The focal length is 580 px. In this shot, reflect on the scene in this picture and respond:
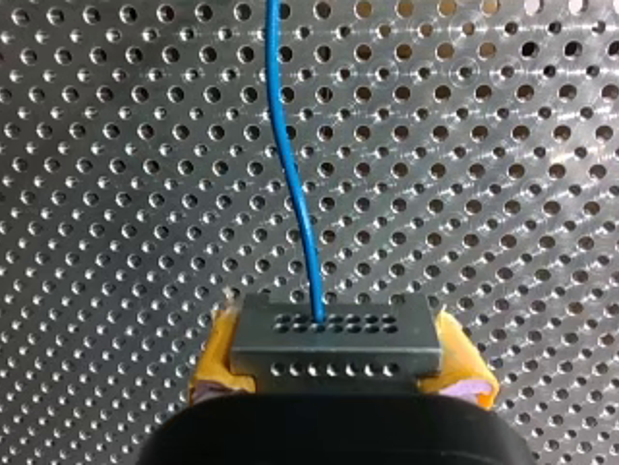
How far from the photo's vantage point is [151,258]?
35.8cm

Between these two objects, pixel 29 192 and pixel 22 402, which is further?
pixel 22 402

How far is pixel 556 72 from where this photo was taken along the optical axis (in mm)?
282

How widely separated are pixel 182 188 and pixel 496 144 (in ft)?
0.57

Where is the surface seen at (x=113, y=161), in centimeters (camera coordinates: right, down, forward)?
(-11.2, -4.0, 33.8)

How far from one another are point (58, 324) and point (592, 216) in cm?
33.2

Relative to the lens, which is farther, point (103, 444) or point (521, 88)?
point (103, 444)

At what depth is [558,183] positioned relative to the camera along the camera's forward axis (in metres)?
0.30

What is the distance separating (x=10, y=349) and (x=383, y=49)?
31.5 centimetres

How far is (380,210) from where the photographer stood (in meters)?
0.32

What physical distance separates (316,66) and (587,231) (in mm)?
168

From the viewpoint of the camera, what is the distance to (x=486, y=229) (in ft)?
1.04

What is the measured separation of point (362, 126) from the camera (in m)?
0.31

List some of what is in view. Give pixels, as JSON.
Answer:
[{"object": "grey connector", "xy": [335, 336]}]

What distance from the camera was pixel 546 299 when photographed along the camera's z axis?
328 mm

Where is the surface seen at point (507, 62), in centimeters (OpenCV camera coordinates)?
(9.7, -8.2, 28.4)

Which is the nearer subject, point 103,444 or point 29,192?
point 29,192

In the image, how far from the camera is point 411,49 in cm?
29.3
